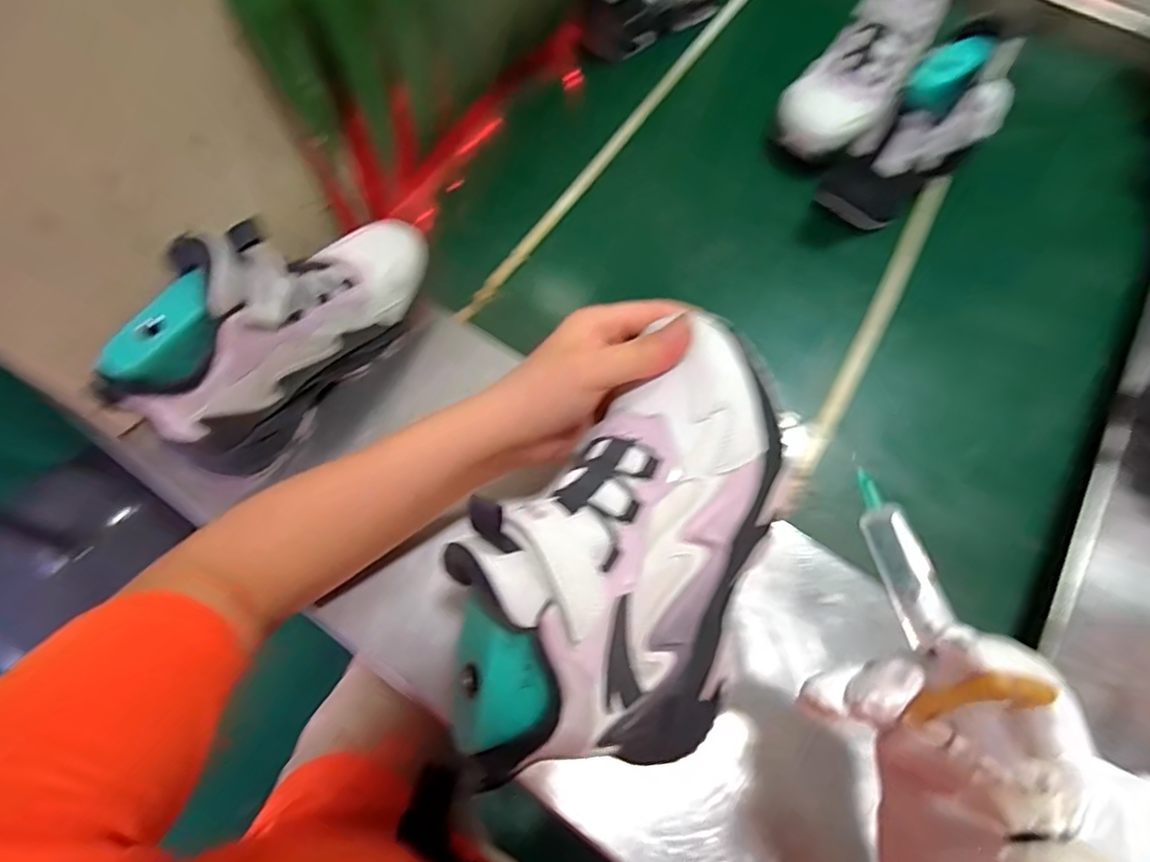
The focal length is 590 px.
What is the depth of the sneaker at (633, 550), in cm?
29.9
